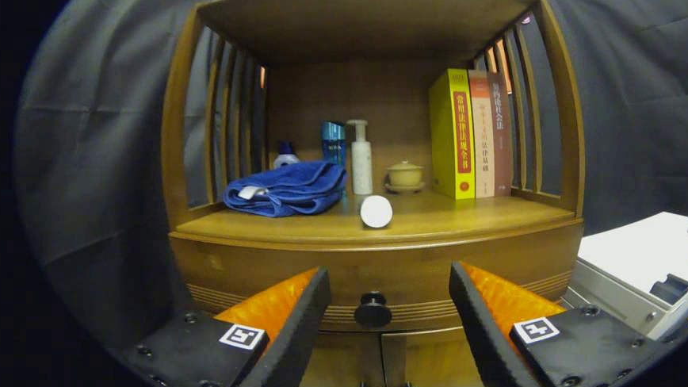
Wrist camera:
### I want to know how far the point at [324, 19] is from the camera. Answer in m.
Approximately 0.355 m.

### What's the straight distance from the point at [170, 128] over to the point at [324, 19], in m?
Roughly 0.325 m.

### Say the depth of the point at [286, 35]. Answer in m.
Maybe 0.410 m.

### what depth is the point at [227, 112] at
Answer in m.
It's about 0.436 m away.

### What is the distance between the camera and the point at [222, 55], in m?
Around 0.378 m.

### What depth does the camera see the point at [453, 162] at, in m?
It's roughly 0.434 m from the lens.

